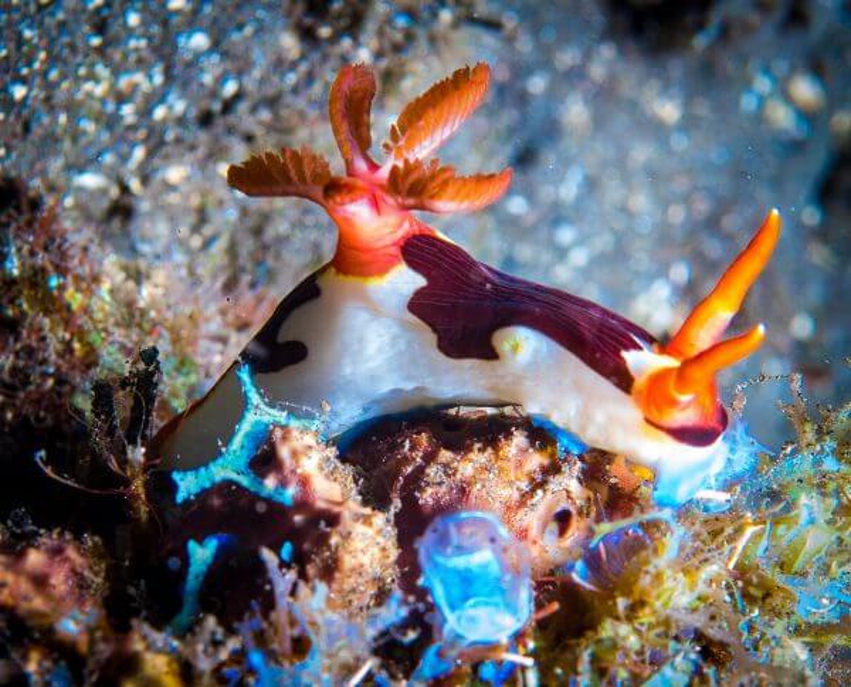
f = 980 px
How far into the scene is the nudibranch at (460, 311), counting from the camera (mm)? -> About 59 mm.
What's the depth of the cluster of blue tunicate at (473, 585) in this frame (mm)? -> About 46 mm.
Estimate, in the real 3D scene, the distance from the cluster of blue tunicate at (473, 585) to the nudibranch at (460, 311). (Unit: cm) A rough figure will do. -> About 2 cm.
